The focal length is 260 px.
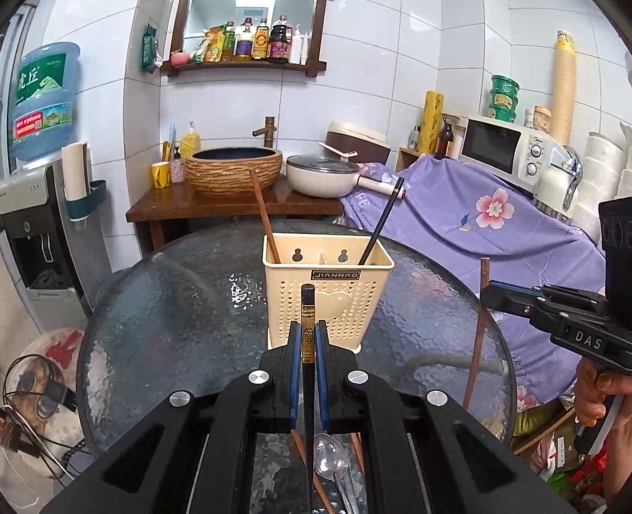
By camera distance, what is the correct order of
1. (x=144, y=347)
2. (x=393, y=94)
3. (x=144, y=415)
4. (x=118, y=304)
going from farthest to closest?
(x=393, y=94), (x=118, y=304), (x=144, y=347), (x=144, y=415)

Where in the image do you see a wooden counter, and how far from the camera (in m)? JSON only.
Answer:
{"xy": [175, 203], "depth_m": 0.798}

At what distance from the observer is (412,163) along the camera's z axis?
4.236 feet

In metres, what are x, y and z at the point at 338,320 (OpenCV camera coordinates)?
(0.029, 0.079, 0.312)

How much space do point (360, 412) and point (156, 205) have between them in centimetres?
95.0

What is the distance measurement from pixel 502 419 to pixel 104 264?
1286mm

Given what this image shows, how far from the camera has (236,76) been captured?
942 millimetres

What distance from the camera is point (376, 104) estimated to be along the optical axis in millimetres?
1178

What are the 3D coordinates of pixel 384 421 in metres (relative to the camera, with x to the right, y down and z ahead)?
(0.019, 0.045, 0.058)

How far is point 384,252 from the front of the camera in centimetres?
30.0

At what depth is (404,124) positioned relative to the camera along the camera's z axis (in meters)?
1.271

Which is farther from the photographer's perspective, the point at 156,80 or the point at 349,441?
the point at 156,80

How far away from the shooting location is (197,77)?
2.913 ft

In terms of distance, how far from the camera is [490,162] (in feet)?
2.792

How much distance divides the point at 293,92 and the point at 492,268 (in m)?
1.138

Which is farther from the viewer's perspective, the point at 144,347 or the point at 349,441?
the point at 144,347

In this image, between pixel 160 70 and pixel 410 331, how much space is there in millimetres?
1389

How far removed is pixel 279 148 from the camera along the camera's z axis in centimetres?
119.1
